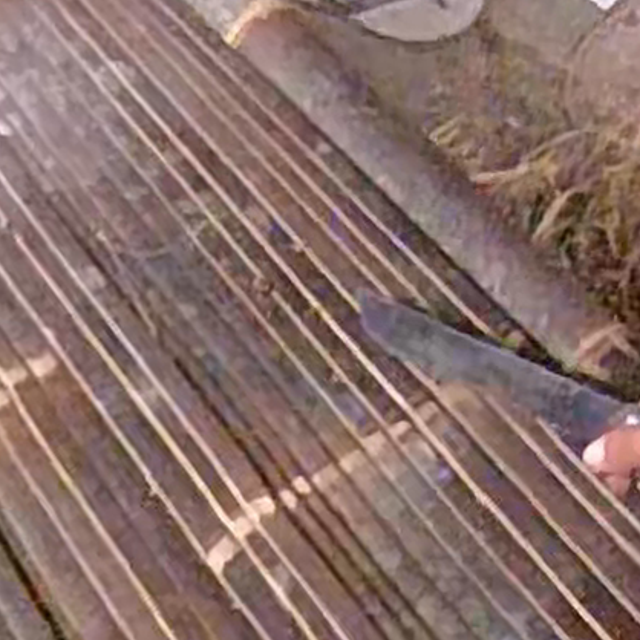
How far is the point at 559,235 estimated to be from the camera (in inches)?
46.30

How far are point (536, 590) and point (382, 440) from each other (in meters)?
0.130

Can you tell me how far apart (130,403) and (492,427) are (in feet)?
0.744

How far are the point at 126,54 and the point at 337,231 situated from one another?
24.7cm

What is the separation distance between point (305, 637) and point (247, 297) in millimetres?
230

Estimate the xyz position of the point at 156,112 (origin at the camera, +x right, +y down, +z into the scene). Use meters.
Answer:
(-0.121, -0.155, 0.898)

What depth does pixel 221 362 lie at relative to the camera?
30.69 inches

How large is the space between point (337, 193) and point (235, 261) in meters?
0.088

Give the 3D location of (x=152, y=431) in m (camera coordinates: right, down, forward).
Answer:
(-0.102, 0.067, 0.761)

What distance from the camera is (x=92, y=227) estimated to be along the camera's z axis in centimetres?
84.6

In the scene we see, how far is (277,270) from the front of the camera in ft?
2.672

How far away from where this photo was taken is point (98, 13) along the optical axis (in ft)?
3.172

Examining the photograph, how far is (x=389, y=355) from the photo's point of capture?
771 millimetres

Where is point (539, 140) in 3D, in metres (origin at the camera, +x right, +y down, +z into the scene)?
(0.234, -0.192, 1.247)

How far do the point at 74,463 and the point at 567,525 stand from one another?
0.987 feet

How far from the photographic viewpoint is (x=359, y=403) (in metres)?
0.759

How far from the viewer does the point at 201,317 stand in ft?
2.632

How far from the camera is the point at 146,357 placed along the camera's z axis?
31.06 inches
